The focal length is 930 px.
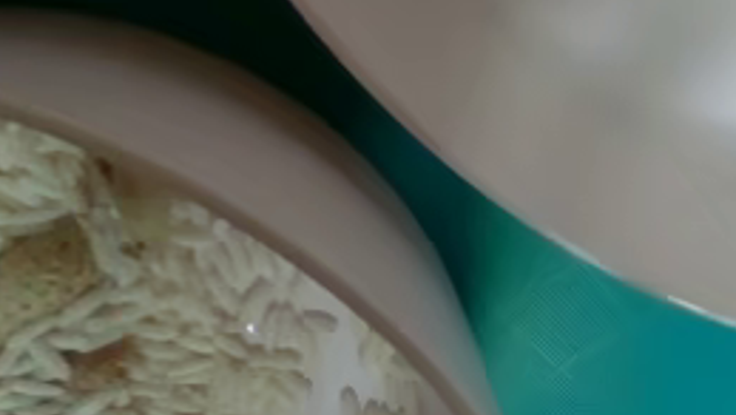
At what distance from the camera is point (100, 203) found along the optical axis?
0.109 m

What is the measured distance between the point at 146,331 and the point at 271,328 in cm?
1.5

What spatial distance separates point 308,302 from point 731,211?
0.053 meters

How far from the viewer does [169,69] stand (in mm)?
100

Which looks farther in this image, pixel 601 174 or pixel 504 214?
pixel 504 214

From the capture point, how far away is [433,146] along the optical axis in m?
0.086

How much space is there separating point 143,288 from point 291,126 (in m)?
0.028

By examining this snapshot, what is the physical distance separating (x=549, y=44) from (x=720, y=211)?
26 millimetres

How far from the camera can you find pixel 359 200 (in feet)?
0.326

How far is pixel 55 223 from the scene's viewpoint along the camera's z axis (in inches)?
4.41

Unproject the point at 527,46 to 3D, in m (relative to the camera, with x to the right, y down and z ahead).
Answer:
(0.016, -0.016, 0.094)

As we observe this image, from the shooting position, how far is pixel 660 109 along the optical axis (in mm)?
97

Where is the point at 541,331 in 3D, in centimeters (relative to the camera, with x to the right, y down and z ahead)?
(2.3, 1.7, 12.2)

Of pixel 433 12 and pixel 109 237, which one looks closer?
pixel 433 12

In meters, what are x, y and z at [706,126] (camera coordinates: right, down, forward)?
(0.037, -0.009, 0.098)

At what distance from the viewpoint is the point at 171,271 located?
11.4 cm

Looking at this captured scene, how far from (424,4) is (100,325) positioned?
0.057 metres

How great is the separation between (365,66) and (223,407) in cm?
6.1

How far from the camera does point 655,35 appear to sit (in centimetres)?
9.6

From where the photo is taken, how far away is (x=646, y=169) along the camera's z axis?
3.73 inches
